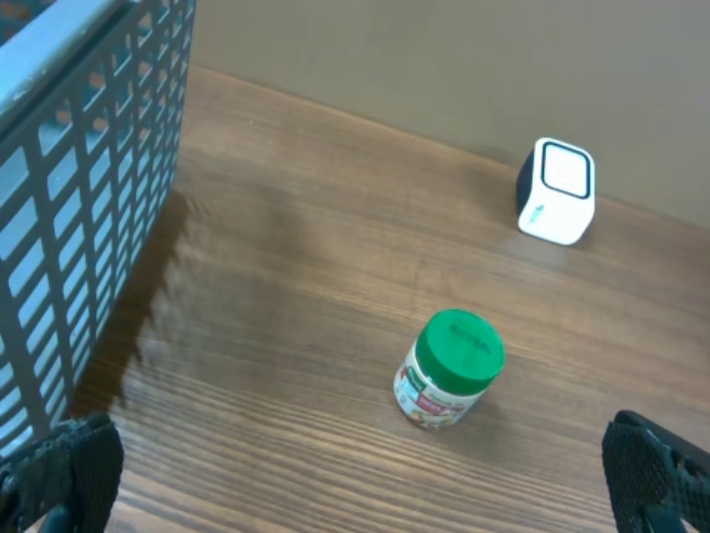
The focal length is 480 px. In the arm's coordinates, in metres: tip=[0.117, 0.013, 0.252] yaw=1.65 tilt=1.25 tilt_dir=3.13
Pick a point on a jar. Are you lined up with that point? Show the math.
Jar: at (451, 367)
Going straight down, the gripper lands: below the image
Offset right in the image ≈ 0.115 m
Offset up in the image ≈ 0.152 m
Image right, in the arm's axes = (cos(yaw), sin(yaw)) = (cos(1.65), sin(1.65)) = (-0.079, 0.997)
Image up, in the arm's axes = (-sin(yaw), cos(yaw)) = (-0.997, -0.079)
Move = offset right · image right + offset up · image up = 0.115 · (-0.079, 0.997) + 0.152 · (-0.997, -0.079) = (-0.161, 0.103) m
Goal = tip + move = (0.117, 0.013) + (-0.161, 0.103) = (-0.044, 0.116) m
Length of the move = √((-0.161)² + 0.103²) = 0.191 m
Lined up (within 0.02 m)? 0.191 ≥ 0.02, so no
